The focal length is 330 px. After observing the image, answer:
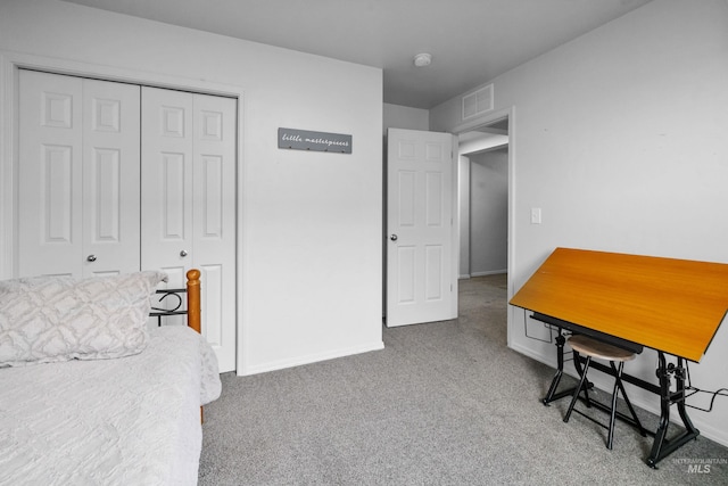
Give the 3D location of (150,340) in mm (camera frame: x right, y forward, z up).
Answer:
(-1018, 1553, -467)

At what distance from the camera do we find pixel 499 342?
10.9ft

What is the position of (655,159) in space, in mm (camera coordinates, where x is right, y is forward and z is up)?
(1913, 2133, 545)

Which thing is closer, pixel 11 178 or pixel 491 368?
pixel 11 178

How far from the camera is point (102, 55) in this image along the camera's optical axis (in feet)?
7.27

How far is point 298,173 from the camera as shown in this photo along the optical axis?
9.14 feet

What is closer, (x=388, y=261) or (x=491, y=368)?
(x=491, y=368)

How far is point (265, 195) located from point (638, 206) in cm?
272

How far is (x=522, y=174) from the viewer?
119 inches

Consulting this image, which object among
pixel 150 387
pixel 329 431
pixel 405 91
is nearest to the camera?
pixel 150 387

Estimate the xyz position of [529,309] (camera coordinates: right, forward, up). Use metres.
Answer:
(1.14, 2.23, -0.45)

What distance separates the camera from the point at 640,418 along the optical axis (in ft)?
6.79

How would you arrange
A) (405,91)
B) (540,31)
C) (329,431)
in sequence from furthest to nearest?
(405,91), (540,31), (329,431)

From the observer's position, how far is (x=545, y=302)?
220 centimetres

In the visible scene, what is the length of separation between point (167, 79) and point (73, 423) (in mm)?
2309

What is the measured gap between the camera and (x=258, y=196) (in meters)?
2.65

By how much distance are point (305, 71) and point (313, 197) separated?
1.08 meters

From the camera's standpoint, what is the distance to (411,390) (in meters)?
2.36

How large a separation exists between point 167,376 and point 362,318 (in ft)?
6.62

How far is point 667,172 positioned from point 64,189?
397cm

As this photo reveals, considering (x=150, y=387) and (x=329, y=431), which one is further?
(x=329, y=431)

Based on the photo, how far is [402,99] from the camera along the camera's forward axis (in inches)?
156

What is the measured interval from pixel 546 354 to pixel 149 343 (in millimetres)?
2946
